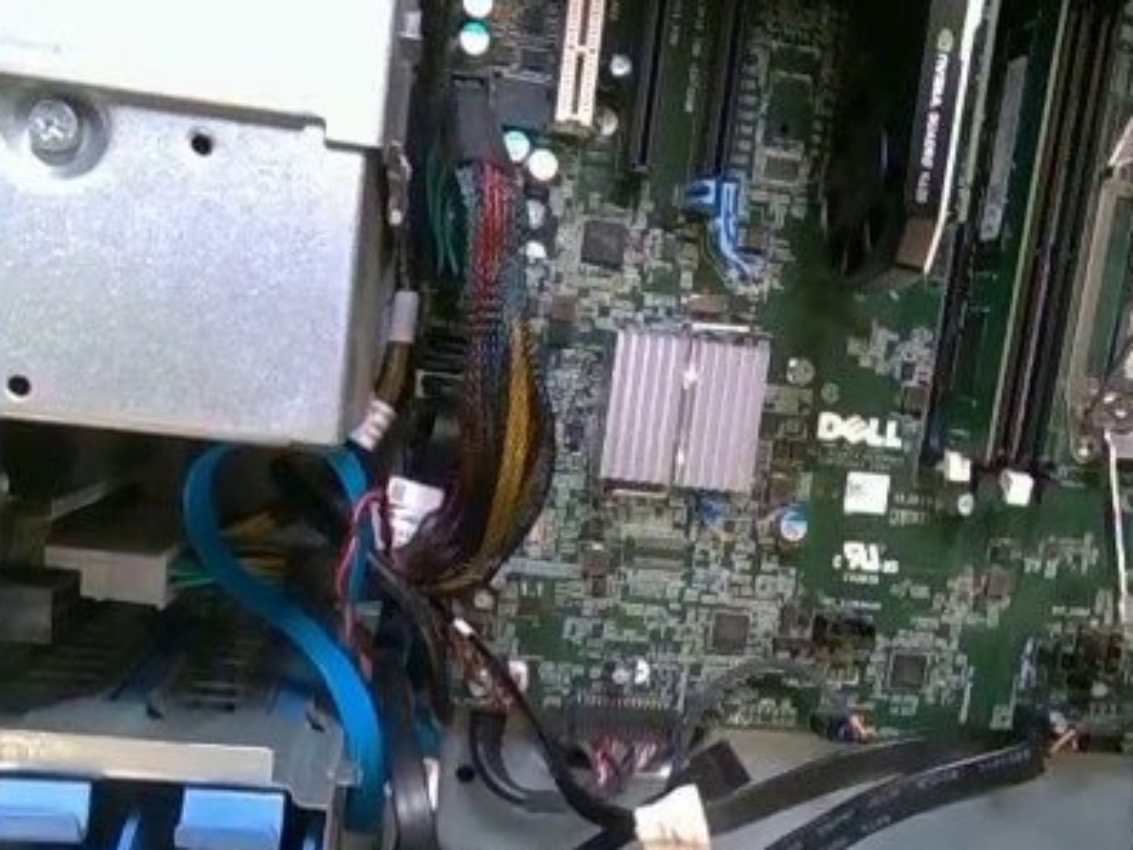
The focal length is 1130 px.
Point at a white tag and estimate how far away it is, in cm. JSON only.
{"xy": [670, 839], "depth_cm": 21.5}
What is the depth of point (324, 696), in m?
0.232
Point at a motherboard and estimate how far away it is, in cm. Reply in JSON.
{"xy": [785, 436], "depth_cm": 32.4}
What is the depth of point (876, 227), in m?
0.258
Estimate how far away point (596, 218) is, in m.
0.304
